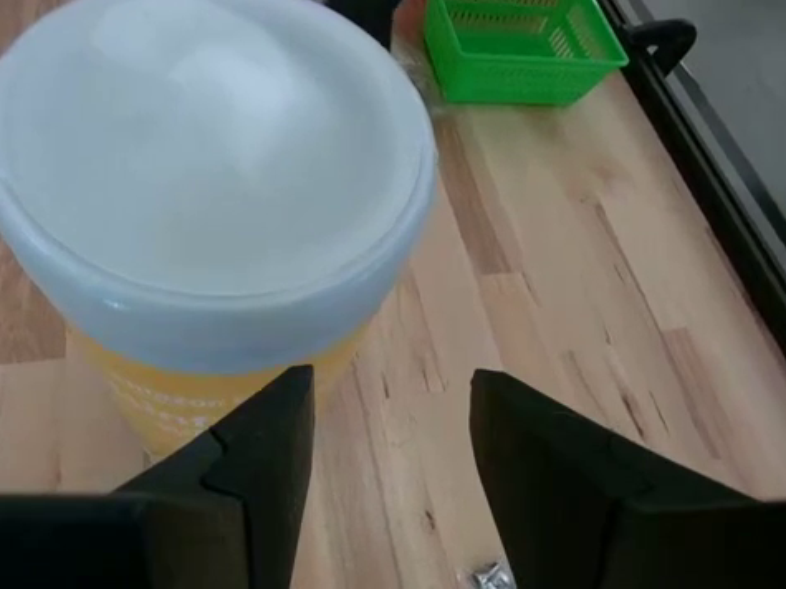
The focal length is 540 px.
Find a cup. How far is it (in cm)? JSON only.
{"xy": [206, 151], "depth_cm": 12.1}
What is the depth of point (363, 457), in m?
0.306
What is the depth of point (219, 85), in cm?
13.0
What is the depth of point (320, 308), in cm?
11.3
